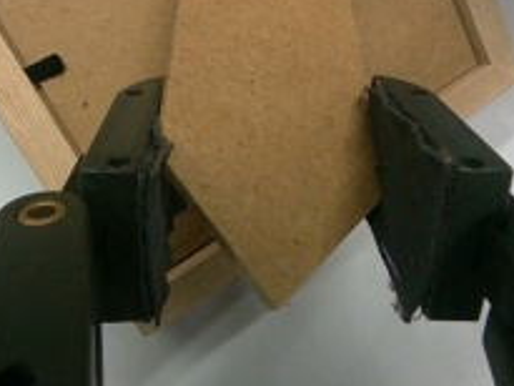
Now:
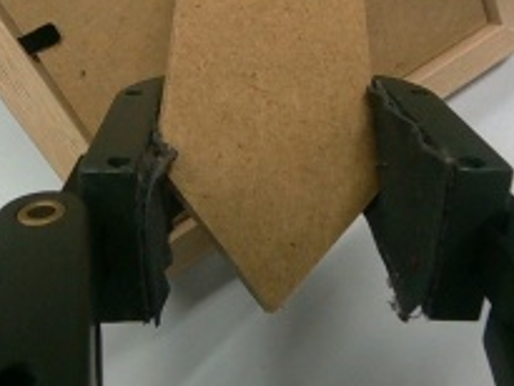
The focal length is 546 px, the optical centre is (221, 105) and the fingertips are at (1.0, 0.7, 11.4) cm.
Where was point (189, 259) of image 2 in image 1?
[184, 303]
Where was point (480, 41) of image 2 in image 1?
[471, 80]
